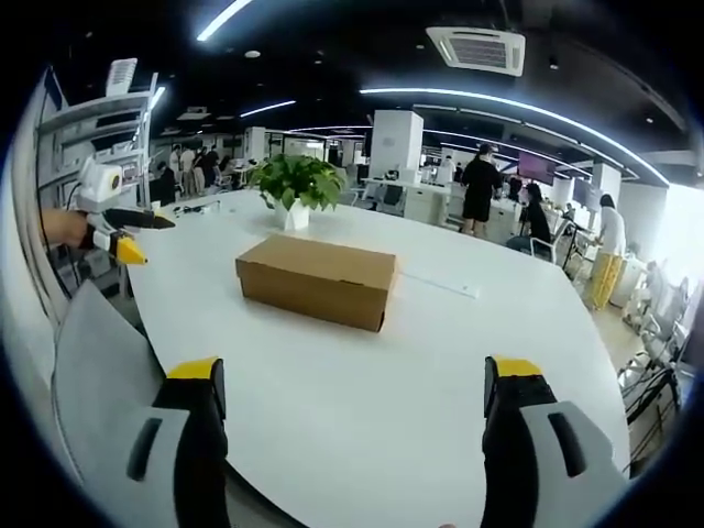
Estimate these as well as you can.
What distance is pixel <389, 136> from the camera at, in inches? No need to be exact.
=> That's 203 in.
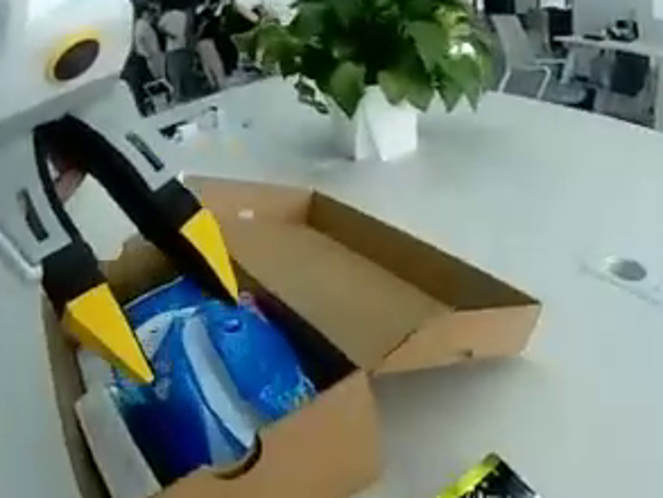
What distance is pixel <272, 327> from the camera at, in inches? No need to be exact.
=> That's 12 in.
